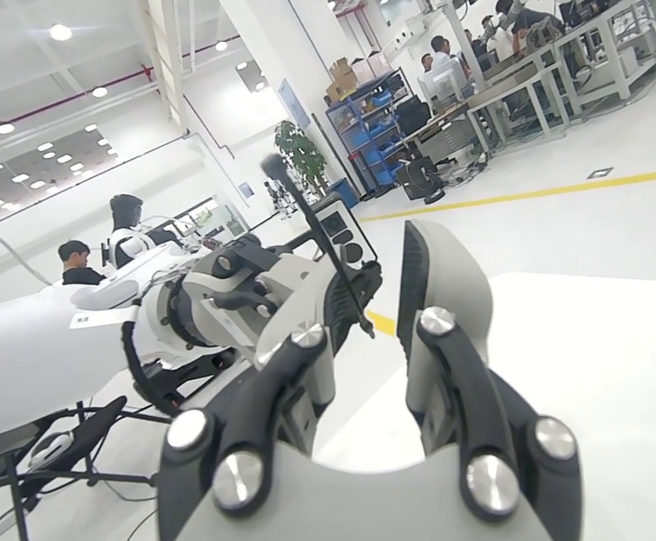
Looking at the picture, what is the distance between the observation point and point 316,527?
0.056 metres

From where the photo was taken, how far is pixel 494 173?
317.3 cm

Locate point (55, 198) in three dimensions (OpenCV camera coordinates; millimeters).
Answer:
(-4065, -1136, 5556)

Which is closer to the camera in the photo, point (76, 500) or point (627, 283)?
point (627, 283)

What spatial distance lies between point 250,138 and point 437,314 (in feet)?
22.335

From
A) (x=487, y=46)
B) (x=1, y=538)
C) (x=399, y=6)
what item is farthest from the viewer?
(x=399, y=6)

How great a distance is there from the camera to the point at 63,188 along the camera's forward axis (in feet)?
18.370

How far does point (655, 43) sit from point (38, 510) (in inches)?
252.11

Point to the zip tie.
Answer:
(324, 245)

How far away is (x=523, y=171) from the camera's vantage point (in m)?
2.744

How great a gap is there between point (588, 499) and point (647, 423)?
73 mm

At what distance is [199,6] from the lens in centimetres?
517.0

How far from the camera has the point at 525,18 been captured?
292.7 centimetres

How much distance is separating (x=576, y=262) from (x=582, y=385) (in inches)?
58.50

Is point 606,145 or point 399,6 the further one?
point 399,6

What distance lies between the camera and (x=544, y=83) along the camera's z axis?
300.7 cm

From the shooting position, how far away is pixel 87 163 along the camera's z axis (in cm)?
580.5

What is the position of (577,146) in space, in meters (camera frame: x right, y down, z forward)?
(2.131, -1.063, 2.517)
